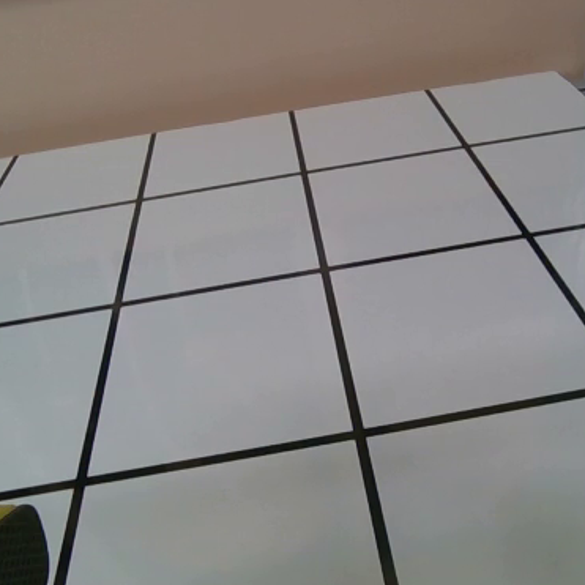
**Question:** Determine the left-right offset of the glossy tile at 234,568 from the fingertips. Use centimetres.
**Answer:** 3 cm left

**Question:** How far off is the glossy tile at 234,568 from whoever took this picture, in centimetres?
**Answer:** 19 cm

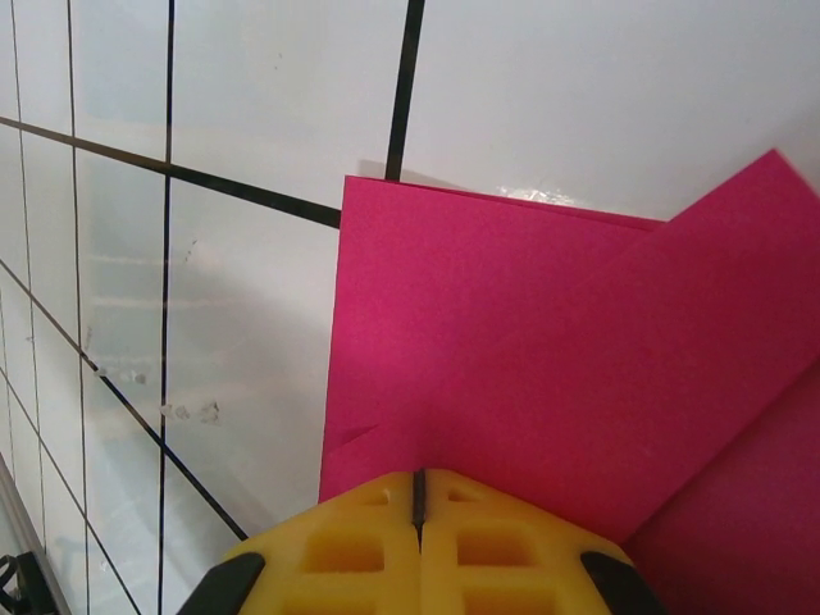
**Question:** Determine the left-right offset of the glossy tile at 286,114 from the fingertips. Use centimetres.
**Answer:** 3 cm left

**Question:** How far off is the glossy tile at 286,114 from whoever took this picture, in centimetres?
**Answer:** 11 cm

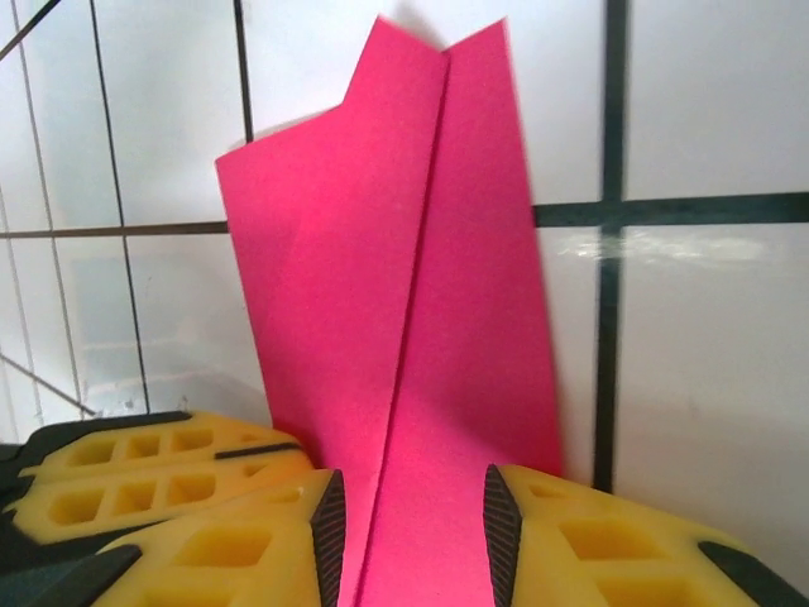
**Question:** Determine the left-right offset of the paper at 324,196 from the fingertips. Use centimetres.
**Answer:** 2 cm left

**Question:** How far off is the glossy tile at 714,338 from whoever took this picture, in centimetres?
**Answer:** 7 cm

